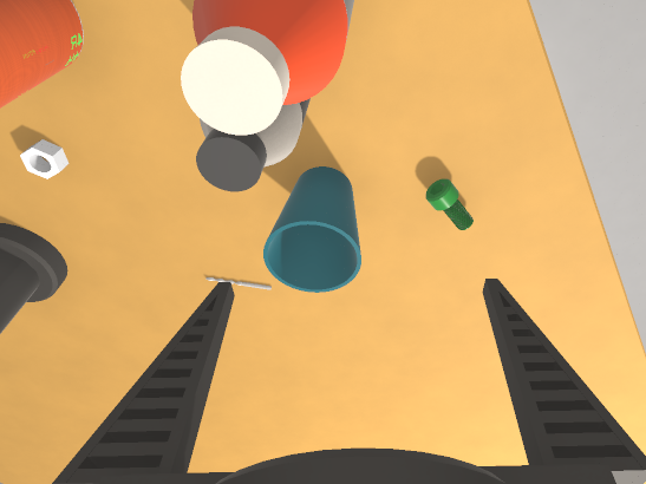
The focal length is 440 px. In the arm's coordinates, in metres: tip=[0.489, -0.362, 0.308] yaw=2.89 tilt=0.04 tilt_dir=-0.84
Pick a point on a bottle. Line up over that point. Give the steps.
Bottle: pixel (279, 6)
Where the gripper would land: (369, 67)
Offset right in the picture ≈ -0.028 m
Offset up in the picture ≈ 0.075 m
Picture right, in the arm's axes = (cos(yaw), sin(yaw)) = (cos(2.89), sin(2.89)) = (-0.969, 0.249)
Picture up, in the arm's axes = (-sin(yaw), cos(yaw)) = (-0.249, -0.969)
Move = offset right · picture right + offset up · picture up = -0.028 · (-0.969, 0.249) + 0.075 · (-0.249, -0.969) = (0.008, -0.080) m
New position = tip + move = (0.489, -0.362) + (0.008, -0.080) = (0.497, -0.442) m
Length of the move = √(0.008² + (-0.080)²) = 0.080 m
Already lined up (within 0.02 m)? 0.080 ≥ 0.02, so no
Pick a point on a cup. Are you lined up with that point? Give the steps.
Cup: pixel (311, 244)
Where the gripper would land: (369, 67)
Offset right in the picture ≈ -0.046 m
Offset up in the picture ≈ -0.133 m
Picture right, in the arm's axes = (cos(yaw), sin(yaw)) = (cos(2.89), sin(2.89)) = (-0.969, 0.249)
Picture up, in the arm's axes = (-sin(yaw), cos(yaw)) = (-0.249, -0.969)
Move = offset right · picture right + offset up · picture up = -0.046 · (-0.969, 0.249) + (-0.133) · (-0.249, -0.969) = (0.078, 0.117) m
New position = tip + move = (0.489, -0.362) + (0.078, 0.117) = (0.567, -0.245) m
Length of the move = √(0.078² + 0.117²) = 0.141 m
Lined up (within 0.02 m)? 0.141 ≥ 0.02, so no
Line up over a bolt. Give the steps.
Bolt: pixel (449, 203)
Where the gripper would land: (369, 67)
Offset right in the picture ≈ 0.066 m
Offset up in the picture ≈ -0.103 m
Picture right, in the arm's axes = (cos(yaw), sin(yaw)) = (cos(2.89), sin(2.89)) = (-0.969, 0.249)
Picture up, in the arm's axes = (-sin(yaw), cos(yaw)) = (-0.249, -0.969)
Move = offset right · picture right + offset up · picture up = 0.066 · (-0.969, 0.249) + (-0.103) · (-0.249, -0.969) = (-0.038, 0.116) m
New position = tip + move = (0.489, -0.362) + (-0.038, 0.116) = (0.451, -0.246) m
Length of the move = √((-0.038)² + 0.116²) = 0.122 m
Already lined up (within 0.02 m)? 0.122 ≥ 0.02, so no
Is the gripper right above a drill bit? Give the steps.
Drill bit: pixel (241, 283)
Where the gripper would land: (369, 67)
Offset right in the picture ≈ -0.129 m
Offset up in the picture ≈ -0.223 m
Picture right, in the arm's axes = (cos(yaw), sin(yaw)) = (cos(2.89), sin(2.89)) = (-0.969, 0.249)
Picture up, in the arm's axes = (-sin(yaw), cos(yaw)) = (-0.249, -0.969)
Move = offset right · picture right + offset up · picture up = -0.129 · (-0.969, 0.249) + (-0.223) · (-0.249, -0.969) = (0.181, 0.184) m
New position = tip + move = (0.489, -0.362) + (0.181, 0.184) = (0.670, -0.178) m
Length of the move = √(0.181² + 0.184²) = 0.258 m
Lined up (within 0.02 m)? 0.258 ≥ 0.02, so no
